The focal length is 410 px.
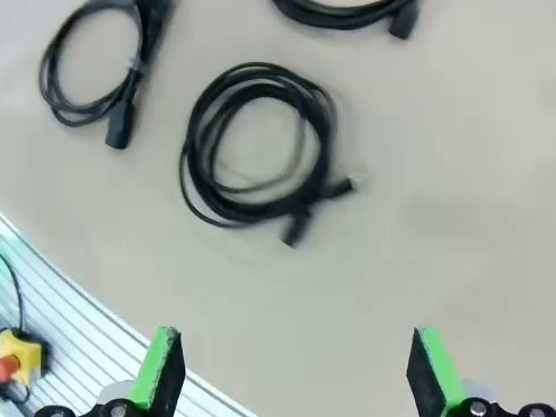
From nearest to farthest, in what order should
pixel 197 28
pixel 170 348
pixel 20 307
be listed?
pixel 170 348 → pixel 197 28 → pixel 20 307

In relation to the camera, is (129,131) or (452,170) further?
(129,131)

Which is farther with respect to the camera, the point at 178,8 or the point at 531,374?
the point at 178,8

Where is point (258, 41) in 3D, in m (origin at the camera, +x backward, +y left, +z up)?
(-0.348, 0.018, 0.152)

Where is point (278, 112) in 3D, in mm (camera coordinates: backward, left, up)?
(-345, 0, 83)

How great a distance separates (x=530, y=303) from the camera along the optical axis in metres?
0.289

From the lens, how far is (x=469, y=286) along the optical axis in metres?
0.304

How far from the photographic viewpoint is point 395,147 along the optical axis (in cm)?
32.0

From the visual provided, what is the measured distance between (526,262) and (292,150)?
219mm

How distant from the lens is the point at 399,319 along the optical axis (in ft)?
1.046

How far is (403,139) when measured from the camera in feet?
1.043

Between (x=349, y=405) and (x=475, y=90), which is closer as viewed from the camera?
(x=475, y=90)

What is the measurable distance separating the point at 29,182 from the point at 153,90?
0.653ft

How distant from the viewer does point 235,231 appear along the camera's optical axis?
355 mm

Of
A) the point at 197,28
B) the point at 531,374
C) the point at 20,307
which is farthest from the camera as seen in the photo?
the point at 20,307

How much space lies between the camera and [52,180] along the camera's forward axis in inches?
16.29

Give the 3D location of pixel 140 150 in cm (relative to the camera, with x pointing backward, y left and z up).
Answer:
(-38.1, 13.4, 5.8)

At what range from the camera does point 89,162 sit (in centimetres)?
39.8

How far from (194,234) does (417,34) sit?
10.49 inches

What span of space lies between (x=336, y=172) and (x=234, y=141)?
0.311ft

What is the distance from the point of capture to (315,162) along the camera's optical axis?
33.5cm

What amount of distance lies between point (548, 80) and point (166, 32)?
1.182 feet

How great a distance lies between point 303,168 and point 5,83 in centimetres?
42.2
